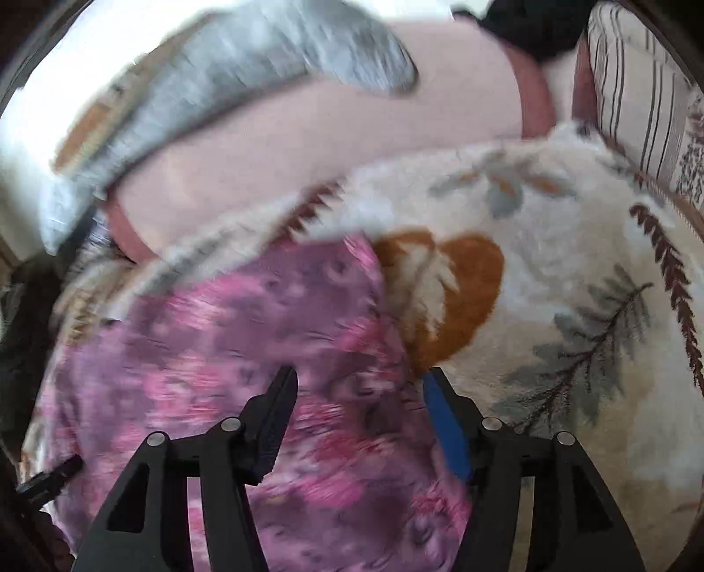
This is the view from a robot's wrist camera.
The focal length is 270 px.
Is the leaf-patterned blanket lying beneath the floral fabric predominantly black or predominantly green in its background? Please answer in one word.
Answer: Cream
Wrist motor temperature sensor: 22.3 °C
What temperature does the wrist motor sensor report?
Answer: The wrist motor sensor reports a temperature of 22.3 °C.
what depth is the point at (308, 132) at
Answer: approximately 27.6 cm
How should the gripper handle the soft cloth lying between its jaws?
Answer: Pinch a fold and lift gently.
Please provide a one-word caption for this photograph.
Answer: Fabrics
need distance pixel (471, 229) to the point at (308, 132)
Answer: approximately 22.4 cm
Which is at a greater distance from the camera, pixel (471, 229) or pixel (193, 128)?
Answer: pixel (193, 128)
